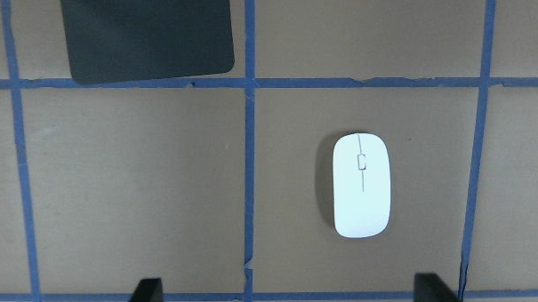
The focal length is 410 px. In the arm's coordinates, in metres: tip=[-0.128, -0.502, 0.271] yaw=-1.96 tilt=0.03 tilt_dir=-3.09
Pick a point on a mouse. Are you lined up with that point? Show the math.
Mouse: at (361, 162)
Going straight down, the gripper lands at: (265, 157)
Error right in the picture ≈ 0.095 m
Error up in the picture ≈ -0.003 m
Picture right, in the arm's axes = (cos(yaw), sin(yaw)) = (cos(-1.96), sin(-1.96)) = (-0.379, -0.925)
Picture up, in the arm's axes = (-sin(yaw), cos(yaw)) = (0.925, -0.379)
Move = error right × picture right + error up × picture up = 0.095 × (-0.379, -0.925) + (-0.003) × (0.925, -0.379) = (-0.039, -0.087) m
Target = tip + move = (-0.128, -0.502) + (-0.039, -0.087) = (-0.167, -0.589) m
Distance to move = √((-0.039)² + (-0.087)²) = 0.095 m
Lined up (within 0.02 m)? 0.095 ≥ 0.02, so no
